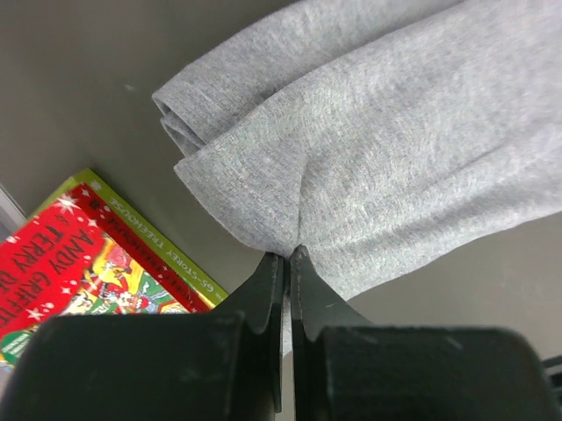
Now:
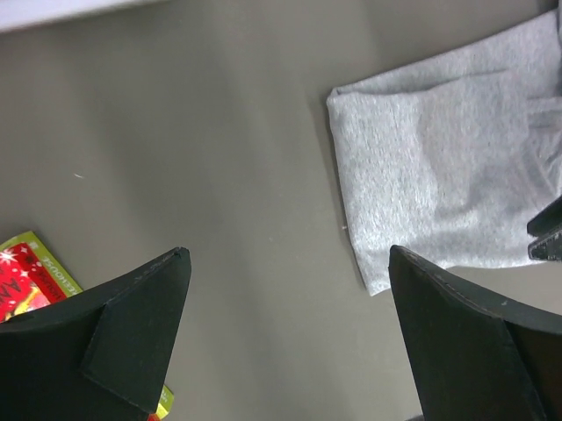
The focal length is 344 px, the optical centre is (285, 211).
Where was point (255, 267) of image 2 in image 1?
hidden
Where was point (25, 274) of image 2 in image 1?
[94, 222]
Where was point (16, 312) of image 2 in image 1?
[95, 269]
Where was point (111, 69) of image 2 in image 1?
out of view
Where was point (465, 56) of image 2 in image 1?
out of view
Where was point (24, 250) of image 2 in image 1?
[85, 193]
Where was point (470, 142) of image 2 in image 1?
out of view
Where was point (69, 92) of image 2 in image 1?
out of view
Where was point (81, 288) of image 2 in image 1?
[160, 232]
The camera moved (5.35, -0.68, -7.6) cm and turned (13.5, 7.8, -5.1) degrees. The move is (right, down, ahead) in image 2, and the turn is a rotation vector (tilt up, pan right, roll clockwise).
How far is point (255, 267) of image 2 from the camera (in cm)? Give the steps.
Same point in image 1: hidden, so can't triangulate
Depth by eye ≈ 31.4 cm
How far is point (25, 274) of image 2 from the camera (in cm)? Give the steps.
Same point in image 1: (94, 222)
Lens distortion: small
Without the rotation = (94, 222) rotated by (-13.5, -7.8, 5.1) degrees = (15, 288)
Shift in y = 288 - 274 = 14 px
Pixels from centre = 288 - 211 = 77 px
Depth = (focal length * move down - pixels from centre * move ahead) / shift = (344 * (-0.68) - 77 * (-7.6)) / 14 = (-233.92 - (-585.2)) / 14 = 351.28 / 14 = 25.1 cm
